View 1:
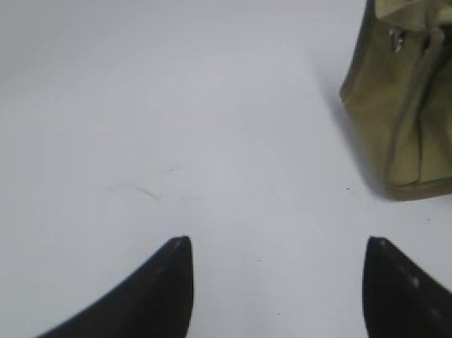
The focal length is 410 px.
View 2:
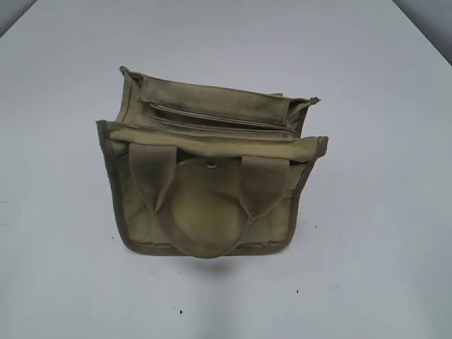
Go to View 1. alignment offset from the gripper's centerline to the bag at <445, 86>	right 14.1 cm, then up 0.7 cm
